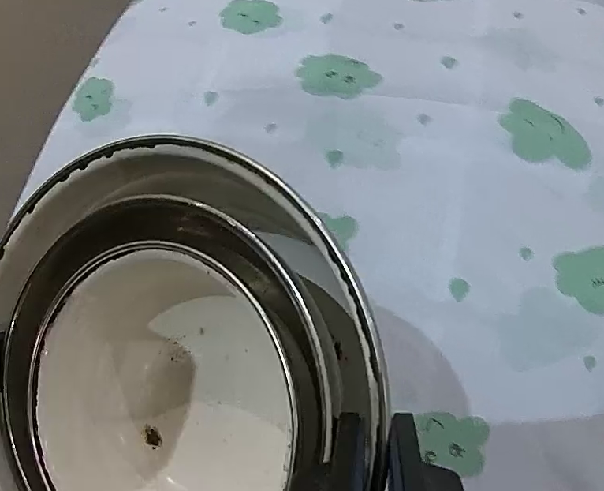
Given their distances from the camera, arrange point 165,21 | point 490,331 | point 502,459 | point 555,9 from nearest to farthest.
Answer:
point 502,459 → point 490,331 → point 555,9 → point 165,21

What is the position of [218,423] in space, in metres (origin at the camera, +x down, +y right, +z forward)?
(0.064, -0.032, 0.168)

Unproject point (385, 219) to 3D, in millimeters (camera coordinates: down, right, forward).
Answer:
(-16, 52, 298)

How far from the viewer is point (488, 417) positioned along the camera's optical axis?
0.24 metres

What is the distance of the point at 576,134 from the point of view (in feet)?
0.94

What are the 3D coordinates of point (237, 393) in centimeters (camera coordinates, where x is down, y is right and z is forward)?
(5.2, -2.4, 16.7)

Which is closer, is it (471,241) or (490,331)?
(490,331)

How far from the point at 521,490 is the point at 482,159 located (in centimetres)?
20.5

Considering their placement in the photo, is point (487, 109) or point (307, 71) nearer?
point (487, 109)

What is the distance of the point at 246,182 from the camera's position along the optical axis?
0.14m

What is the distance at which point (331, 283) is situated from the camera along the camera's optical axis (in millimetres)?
124

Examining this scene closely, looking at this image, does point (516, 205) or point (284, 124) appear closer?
point (516, 205)

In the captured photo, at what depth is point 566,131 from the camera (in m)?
0.29

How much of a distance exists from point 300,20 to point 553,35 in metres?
0.21

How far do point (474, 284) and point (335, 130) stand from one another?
144 mm

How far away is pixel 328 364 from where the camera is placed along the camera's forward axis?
0.392ft

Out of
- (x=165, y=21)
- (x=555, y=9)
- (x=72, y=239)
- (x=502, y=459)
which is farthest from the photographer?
(x=165, y=21)

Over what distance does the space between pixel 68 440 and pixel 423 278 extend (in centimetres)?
20.8

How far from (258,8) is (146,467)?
39.0cm

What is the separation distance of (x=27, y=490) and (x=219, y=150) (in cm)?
14.1

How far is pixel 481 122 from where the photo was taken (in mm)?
306

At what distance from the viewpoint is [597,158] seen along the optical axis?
0.903ft

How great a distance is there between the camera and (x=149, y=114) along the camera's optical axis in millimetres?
392
